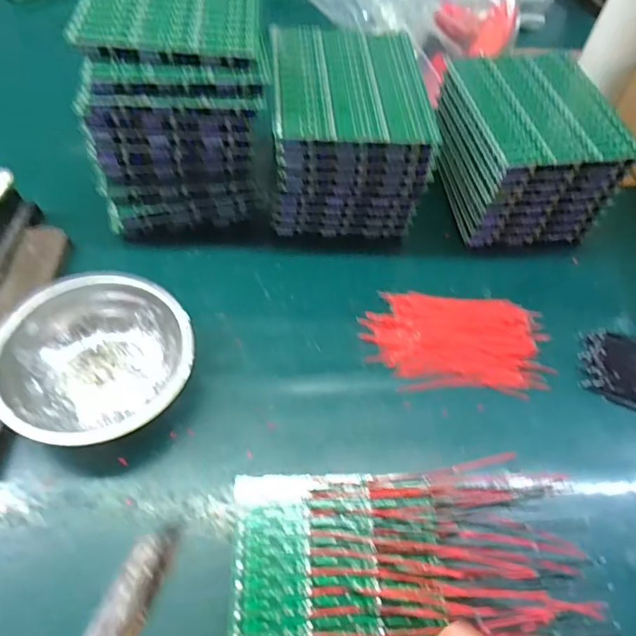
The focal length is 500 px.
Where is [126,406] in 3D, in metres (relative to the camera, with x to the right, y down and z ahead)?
(-0.136, 0.062, 0.357)

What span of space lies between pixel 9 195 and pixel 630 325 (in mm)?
535

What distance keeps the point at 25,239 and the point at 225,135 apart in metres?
0.188

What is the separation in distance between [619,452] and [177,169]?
15.89 inches

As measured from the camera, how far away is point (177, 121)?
369mm

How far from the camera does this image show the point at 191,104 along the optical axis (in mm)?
354

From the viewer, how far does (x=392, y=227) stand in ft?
1.511

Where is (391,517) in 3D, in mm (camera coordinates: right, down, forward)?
(46, 125, 318)

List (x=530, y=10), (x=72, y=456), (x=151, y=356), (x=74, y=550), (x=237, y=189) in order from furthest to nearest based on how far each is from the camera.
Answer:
1. (x=530, y=10)
2. (x=237, y=189)
3. (x=151, y=356)
4. (x=72, y=456)
5. (x=74, y=550)

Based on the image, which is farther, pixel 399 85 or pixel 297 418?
pixel 399 85

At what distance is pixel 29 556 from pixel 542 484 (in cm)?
33.2

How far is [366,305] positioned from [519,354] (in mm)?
129

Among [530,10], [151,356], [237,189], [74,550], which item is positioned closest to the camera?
[74,550]

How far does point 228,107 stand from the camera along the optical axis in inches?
14.21

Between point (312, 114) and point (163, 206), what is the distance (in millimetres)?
145

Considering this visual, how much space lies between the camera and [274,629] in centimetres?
27.8

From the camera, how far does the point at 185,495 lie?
32.8 centimetres

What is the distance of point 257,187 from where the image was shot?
43.7cm

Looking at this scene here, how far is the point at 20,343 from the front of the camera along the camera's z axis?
350mm

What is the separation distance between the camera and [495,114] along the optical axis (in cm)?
41.9

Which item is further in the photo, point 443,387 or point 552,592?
point 443,387

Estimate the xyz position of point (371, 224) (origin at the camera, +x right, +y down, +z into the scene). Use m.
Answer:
(0.049, -0.085, 0.463)

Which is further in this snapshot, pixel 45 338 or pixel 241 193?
pixel 241 193
